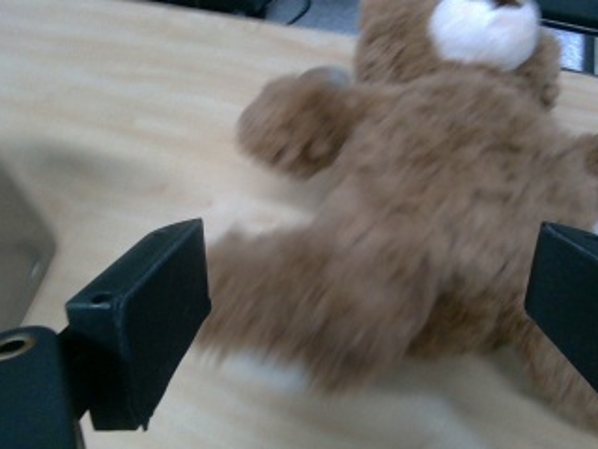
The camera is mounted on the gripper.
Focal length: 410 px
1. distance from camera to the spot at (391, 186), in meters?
0.174
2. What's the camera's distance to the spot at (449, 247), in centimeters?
16.5
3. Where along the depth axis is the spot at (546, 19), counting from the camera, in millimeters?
802
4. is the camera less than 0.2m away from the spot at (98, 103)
No
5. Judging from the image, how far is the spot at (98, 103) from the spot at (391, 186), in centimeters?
32.5
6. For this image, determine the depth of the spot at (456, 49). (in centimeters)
22.6
